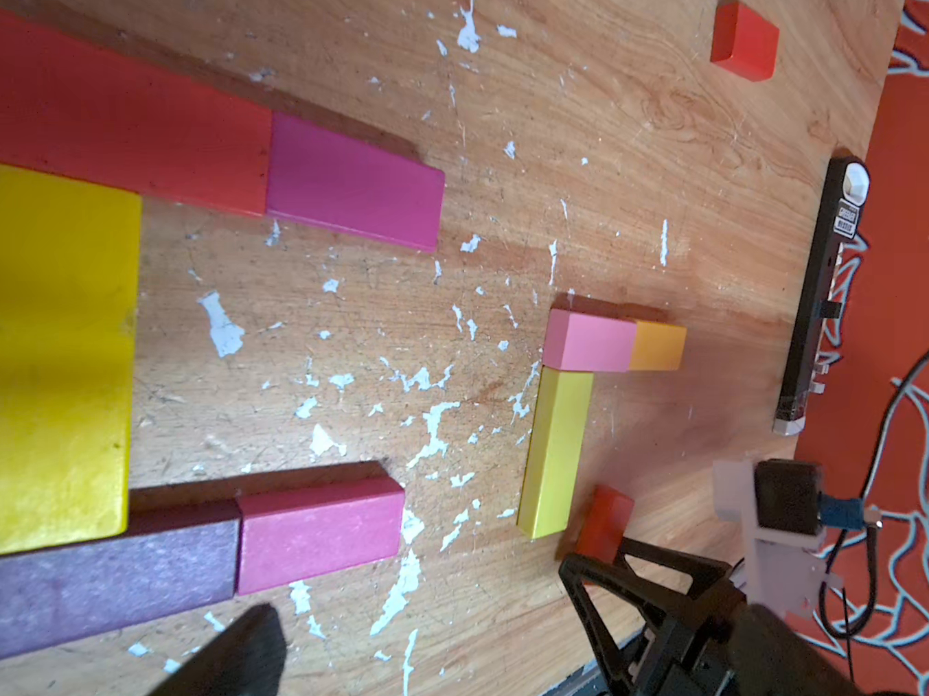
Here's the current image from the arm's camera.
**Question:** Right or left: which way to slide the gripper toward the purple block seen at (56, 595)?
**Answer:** left

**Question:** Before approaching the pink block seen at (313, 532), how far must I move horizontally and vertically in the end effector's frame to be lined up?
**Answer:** 2.8 inches left, 1.5 inches down

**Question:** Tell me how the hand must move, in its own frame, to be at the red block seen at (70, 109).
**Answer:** 4.0 inches left, 3.5 inches up, 2.3 inches forward

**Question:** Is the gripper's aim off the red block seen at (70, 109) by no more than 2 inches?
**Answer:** no

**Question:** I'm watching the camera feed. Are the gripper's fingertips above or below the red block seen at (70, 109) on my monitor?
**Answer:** below

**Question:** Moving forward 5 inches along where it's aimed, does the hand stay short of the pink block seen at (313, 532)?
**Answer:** no

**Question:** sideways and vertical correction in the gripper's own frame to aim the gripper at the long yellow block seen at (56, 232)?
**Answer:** 4.3 inches left, 2.6 inches up

